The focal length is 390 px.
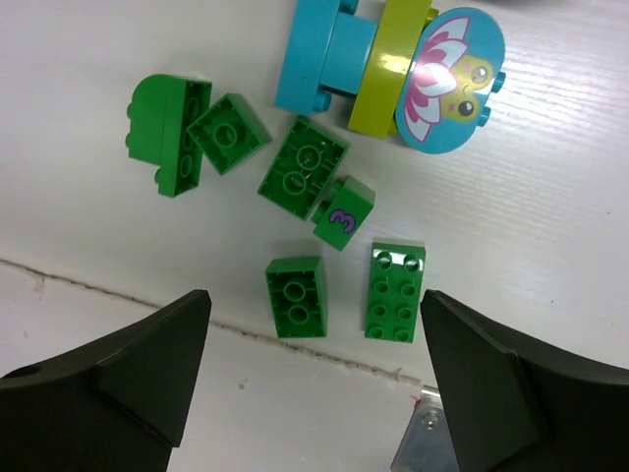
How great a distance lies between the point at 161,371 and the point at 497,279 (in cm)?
19.8

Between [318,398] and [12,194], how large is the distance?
25.8 centimetres

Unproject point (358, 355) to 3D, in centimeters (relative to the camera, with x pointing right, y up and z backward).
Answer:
(2.5, -7.9, -26.7)

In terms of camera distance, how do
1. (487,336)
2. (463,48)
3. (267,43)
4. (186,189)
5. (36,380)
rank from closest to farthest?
(36,380)
(487,336)
(463,48)
(267,43)
(186,189)

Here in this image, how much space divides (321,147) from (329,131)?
1.7 cm

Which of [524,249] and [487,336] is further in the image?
[524,249]

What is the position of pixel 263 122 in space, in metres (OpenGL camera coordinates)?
(-0.033, 0.068, -0.222)

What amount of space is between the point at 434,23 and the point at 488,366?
0.478 feet

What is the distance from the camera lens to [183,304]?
0.124 meters

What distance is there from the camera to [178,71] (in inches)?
8.65

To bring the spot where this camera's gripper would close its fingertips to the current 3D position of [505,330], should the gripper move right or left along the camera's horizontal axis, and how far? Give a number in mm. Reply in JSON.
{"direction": "right", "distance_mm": 50}

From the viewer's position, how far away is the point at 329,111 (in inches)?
8.42

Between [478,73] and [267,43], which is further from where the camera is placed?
[267,43]

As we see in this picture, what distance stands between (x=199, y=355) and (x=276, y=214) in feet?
0.399

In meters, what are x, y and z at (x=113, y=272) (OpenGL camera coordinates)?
(-0.148, -0.023, -0.274)

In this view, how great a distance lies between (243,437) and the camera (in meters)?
0.301

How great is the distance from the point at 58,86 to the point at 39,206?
85 mm

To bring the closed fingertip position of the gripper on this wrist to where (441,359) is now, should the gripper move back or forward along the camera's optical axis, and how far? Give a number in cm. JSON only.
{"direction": "back", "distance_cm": 2.3}

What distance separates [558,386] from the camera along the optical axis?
0.064 meters

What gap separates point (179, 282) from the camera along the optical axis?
0.268 metres

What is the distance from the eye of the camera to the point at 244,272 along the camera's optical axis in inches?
10.15

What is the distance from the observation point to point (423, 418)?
0.264 meters

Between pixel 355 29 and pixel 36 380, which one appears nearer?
pixel 36 380

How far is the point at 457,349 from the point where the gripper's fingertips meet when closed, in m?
0.057

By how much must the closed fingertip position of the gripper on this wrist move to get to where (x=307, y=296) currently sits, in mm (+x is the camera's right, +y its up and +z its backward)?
(-6, -13, -93)

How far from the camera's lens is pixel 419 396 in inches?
10.38

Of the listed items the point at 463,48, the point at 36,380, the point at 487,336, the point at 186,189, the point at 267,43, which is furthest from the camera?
the point at 186,189
